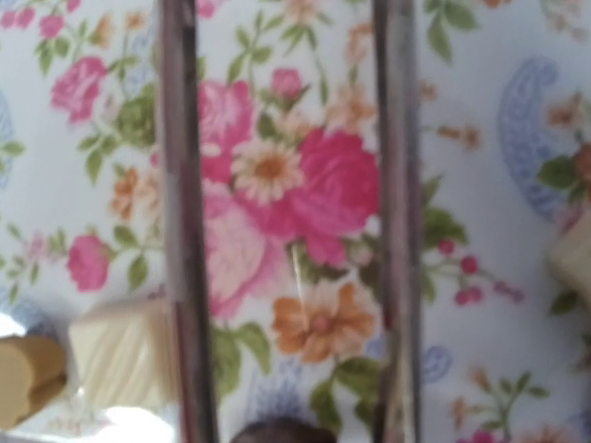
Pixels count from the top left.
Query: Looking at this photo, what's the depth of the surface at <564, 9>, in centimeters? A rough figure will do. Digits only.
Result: 12
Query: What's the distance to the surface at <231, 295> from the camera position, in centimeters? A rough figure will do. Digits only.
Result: 13
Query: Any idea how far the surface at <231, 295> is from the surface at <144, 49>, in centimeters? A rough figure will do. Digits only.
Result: 7
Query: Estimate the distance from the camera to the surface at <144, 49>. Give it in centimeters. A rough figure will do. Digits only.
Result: 13
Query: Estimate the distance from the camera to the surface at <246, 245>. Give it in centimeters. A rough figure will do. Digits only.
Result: 13
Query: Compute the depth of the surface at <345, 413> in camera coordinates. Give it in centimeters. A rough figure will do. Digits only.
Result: 12
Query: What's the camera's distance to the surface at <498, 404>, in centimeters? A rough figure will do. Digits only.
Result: 12
